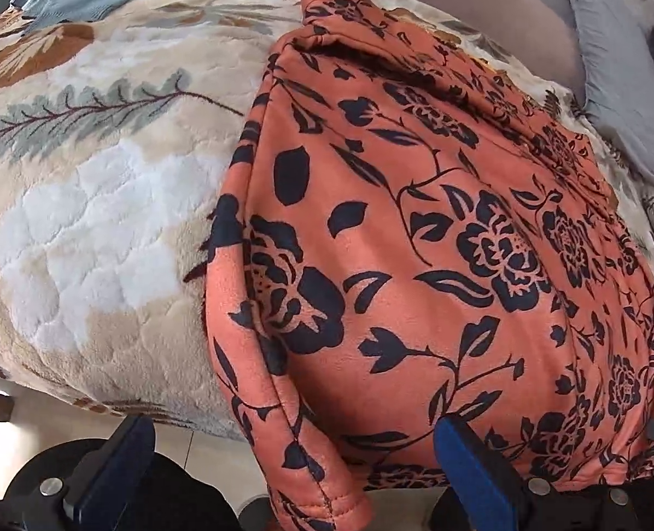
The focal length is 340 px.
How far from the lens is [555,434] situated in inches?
6.13

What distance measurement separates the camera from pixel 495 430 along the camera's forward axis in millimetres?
150

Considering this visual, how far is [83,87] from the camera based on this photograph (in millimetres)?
150

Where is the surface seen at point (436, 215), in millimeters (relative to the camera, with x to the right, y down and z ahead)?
(57, -27, 169)

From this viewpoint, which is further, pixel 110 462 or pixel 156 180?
pixel 156 180

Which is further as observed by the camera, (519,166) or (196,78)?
(519,166)

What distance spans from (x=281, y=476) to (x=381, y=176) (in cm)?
14.4

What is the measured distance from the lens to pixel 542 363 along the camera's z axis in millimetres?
161

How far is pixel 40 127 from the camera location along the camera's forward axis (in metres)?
0.128

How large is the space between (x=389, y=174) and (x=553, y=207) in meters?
0.158

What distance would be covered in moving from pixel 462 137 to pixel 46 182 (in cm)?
25.7

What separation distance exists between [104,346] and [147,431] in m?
0.049

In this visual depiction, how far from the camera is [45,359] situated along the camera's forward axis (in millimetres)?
107

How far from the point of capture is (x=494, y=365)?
0.152 metres

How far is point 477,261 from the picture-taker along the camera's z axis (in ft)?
0.552

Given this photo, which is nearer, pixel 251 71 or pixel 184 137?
pixel 184 137

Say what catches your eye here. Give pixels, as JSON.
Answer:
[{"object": "grey pillow", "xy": [615, 69]}]

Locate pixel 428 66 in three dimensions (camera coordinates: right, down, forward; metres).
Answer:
(0.091, -0.175, 0.245)
